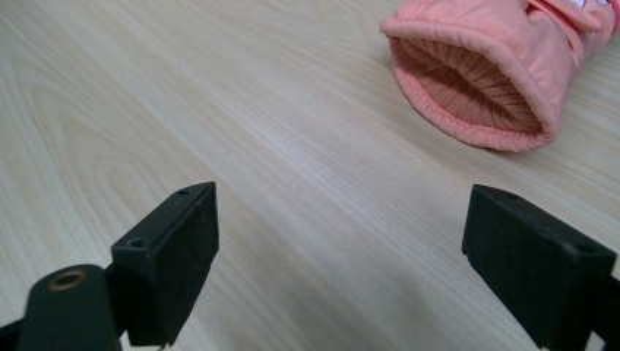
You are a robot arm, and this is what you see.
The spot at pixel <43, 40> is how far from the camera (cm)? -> 22.6 cm
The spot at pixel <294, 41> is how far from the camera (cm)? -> 20.8 cm
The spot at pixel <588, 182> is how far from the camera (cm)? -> 14.5 cm
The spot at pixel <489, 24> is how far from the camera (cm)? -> 12.7 cm
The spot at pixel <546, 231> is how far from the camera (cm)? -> 6.7 cm
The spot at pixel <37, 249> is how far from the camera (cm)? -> 14.3 cm
